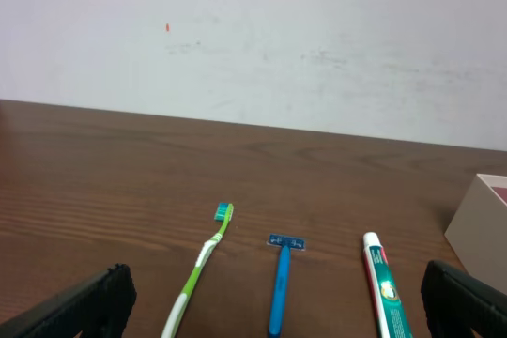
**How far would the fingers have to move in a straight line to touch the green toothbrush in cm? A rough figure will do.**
Estimated at 27 centimeters.

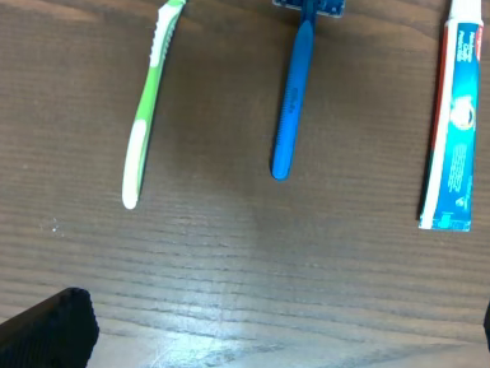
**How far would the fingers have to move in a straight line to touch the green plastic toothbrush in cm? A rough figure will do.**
Estimated at 19 centimeters.

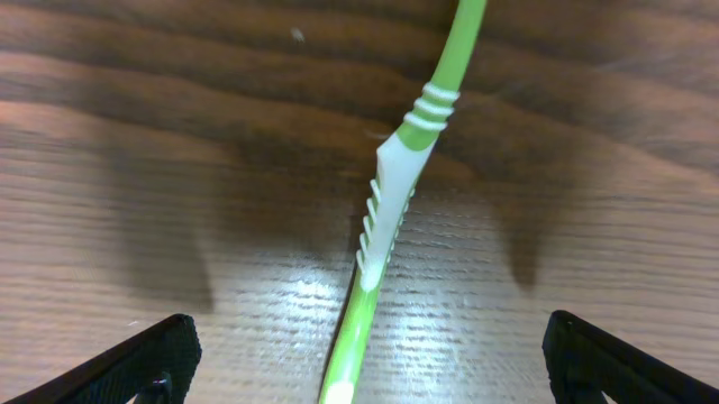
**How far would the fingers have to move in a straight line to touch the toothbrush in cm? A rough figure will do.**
Estimated at 5 centimeters.

